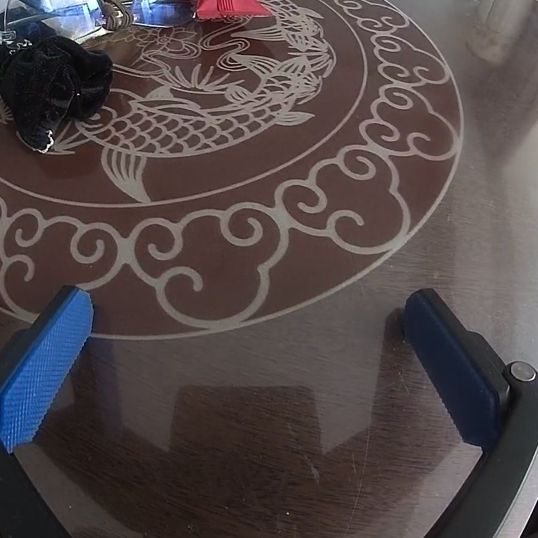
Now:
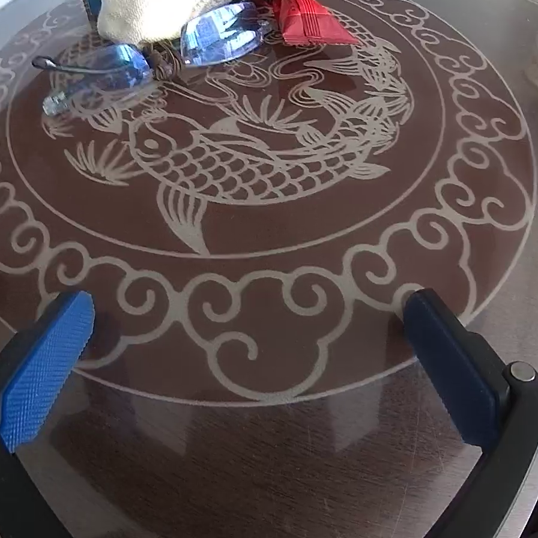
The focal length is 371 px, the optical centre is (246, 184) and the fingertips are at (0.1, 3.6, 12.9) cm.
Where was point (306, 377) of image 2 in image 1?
[251, 302]
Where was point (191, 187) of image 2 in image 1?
[132, 147]
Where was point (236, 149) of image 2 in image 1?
[171, 111]
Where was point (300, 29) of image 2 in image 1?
[214, 5]
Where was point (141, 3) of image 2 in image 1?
out of view
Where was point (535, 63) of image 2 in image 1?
[479, 35]
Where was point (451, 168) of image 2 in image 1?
[374, 110]
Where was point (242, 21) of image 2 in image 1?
[172, 3]
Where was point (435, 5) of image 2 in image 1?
out of view
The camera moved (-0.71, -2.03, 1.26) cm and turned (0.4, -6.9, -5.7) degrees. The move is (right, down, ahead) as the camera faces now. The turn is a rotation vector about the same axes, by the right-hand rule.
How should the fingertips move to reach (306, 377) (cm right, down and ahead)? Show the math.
Match in image 1: (251, 302)
Lens distortion: too large to triangulate
Depth ≈ 10.4 cm
Right of the camera ≈ 1.9 cm
Down from the camera ≈ 6.1 cm
From the fingertips = (right, down, depth) − fingertips = (1.9, 6.1, 10.4) − (0.1, 3.6, 12.9) = (1.8, 2.5, -2.5) cm
Between the fingers? maybe
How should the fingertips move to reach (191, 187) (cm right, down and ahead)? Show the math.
Match in image 1: (132, 147)
Lens distortion: small
Without the rotation = (132, 147) rotated by (-0.4, 6.9, 5.7) degrees = (183, 142)
Shift in y = 142 − 187 = -45 px
Pixels from centre = 142 − 184 = -42 px
Depth = (focal length × move down − pixels from centre × move ahead) / shift = (371 × (-2.03) − (-42) × 1.26) / (-45) = (-753.13 − (-52.92)) / (-45) = -700.21 / (-45) = 15.6 cm
Right of the camera = (x − centre x) × depth / focal length = (191 − 246) × 15.6 / 371 = -2.3 cm
Down from the camera = (y − centre y) × depth / focal length = (187 − 184) × 15.6 / 371 = 0.1 cm
From the fingertips = (right, down, depth) − fingertips = (-2.3, 0.1, 15.6) − (0.1, 3.6, 12.9) = (-2.4, -3.5, 2.7) cm
Between the fingers? no
